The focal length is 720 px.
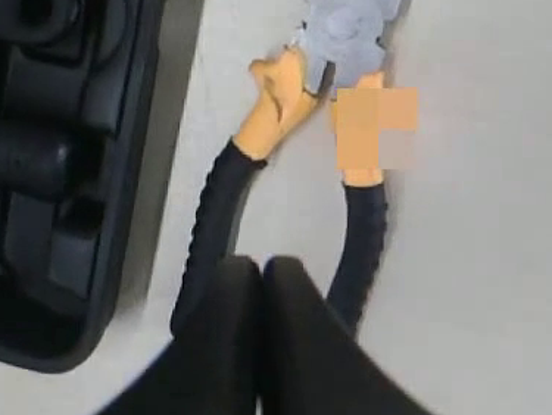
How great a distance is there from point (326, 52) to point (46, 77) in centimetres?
8.7

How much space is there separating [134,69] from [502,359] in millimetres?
141

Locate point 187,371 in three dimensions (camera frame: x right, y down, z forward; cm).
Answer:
(-1.0, 1.8, 8.2)

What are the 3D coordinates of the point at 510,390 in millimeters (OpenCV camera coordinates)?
(71, 55, 234)

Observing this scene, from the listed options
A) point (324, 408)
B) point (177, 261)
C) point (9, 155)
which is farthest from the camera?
point (177, 261)

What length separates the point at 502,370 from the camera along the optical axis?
0.764 feet

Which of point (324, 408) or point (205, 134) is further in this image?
point (205, 134)

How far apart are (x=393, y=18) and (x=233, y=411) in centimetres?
14.7

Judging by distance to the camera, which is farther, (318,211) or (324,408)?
(318,211)

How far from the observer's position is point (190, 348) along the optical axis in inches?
3.44

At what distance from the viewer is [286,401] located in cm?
8.0

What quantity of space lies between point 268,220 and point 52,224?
67 mm

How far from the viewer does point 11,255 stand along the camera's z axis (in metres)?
0.24

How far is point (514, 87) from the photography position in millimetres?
212

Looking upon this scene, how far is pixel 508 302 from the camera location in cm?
22.8

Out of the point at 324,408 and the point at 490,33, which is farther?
the point at 490,33

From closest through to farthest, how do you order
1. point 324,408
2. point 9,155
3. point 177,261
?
1. point 324,408
2. point 9,155
3. point 177,261

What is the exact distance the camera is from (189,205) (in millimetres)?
234

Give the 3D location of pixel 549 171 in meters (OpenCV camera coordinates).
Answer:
(0.079, -0.011, 0.216)

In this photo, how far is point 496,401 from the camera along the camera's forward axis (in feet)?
0.77

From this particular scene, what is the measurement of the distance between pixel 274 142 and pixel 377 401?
0.14m

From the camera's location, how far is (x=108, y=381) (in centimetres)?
25.3

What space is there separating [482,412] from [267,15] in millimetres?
139
